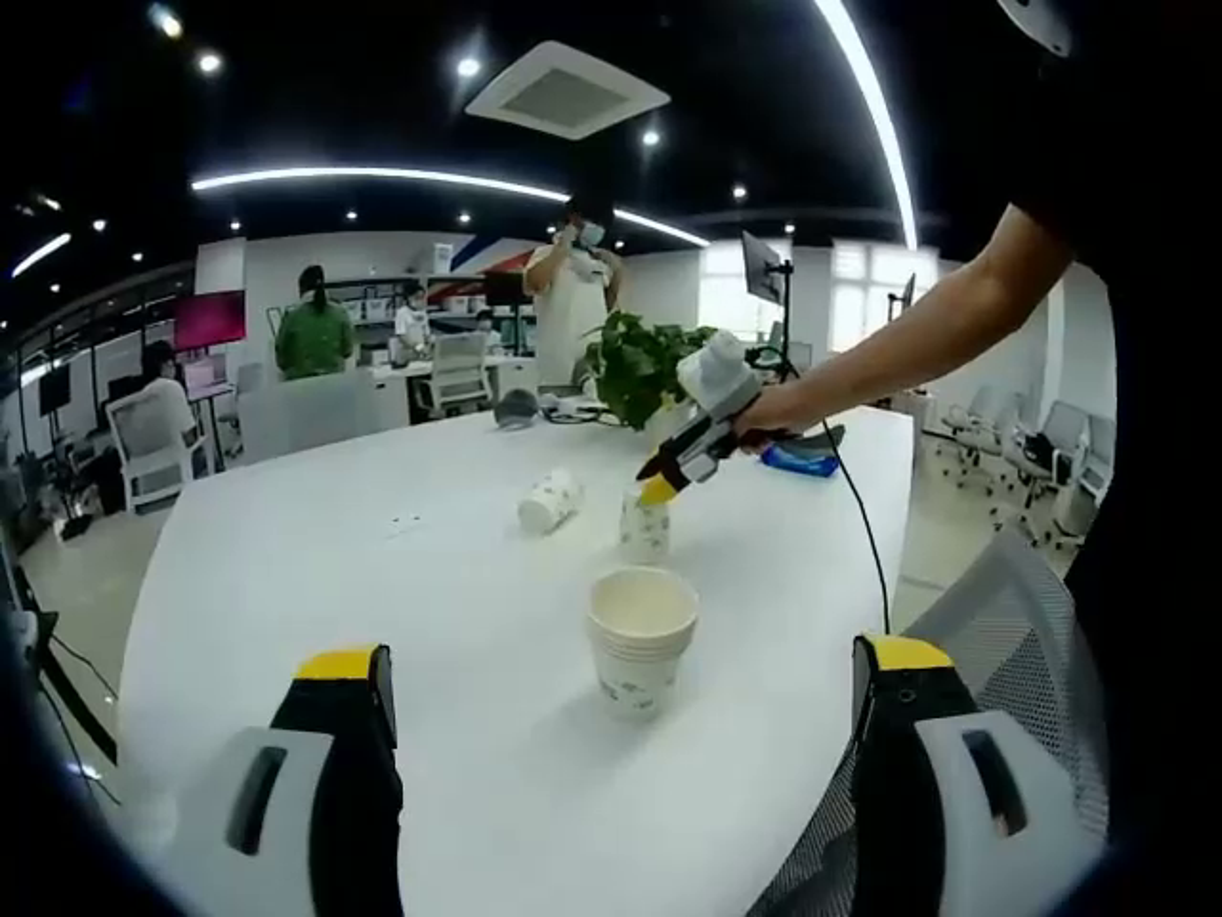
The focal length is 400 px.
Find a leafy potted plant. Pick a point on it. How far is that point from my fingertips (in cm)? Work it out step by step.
Where the fingertips would meet: at (612, 614), depth ≈ 12.4 cm
Leafy potted plant: at (634, 358), depth ≈ 80.9 cm
Forward = object depth − fingertip depth = 80.9 − 12.4 = 68.5 cm
Right of the fingertips ≈ 3.2 cm
Down from the fingertips ≈ -25.6 cm
Total distance = √(forward² + right² + down²) = √(68.5² + 3.2² + (-25.6)²) = 73.2 cm
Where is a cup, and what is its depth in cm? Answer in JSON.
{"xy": [642, 610], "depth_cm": 25.5}
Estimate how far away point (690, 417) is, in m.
0.923
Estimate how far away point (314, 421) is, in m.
0.874
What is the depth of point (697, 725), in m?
0.254
